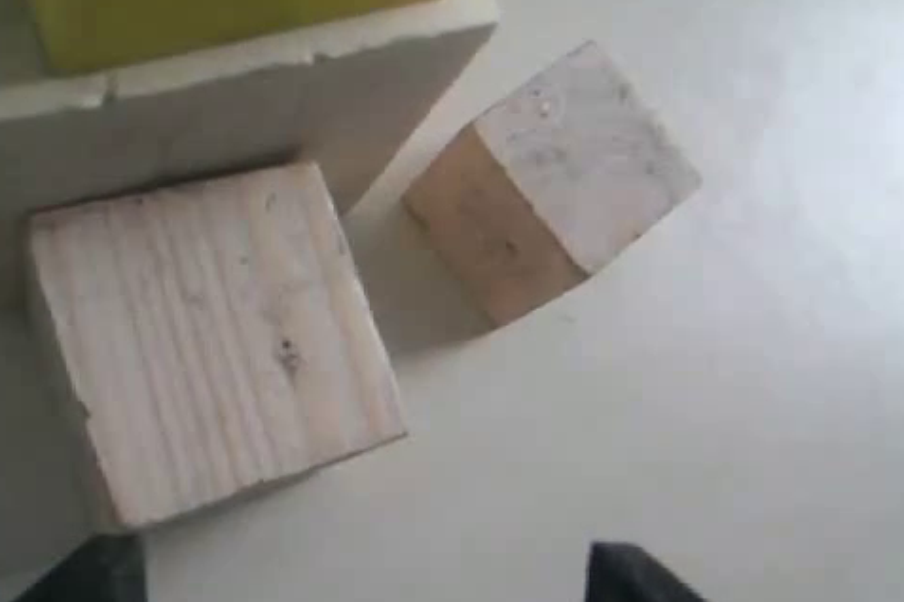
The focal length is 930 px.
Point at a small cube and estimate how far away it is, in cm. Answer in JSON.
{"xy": [544, 188], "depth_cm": 18.3}
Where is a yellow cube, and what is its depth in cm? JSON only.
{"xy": [110, 4], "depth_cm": 10.7}
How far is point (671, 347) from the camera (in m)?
0.234
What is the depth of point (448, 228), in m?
0.208
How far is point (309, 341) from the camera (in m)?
0.151
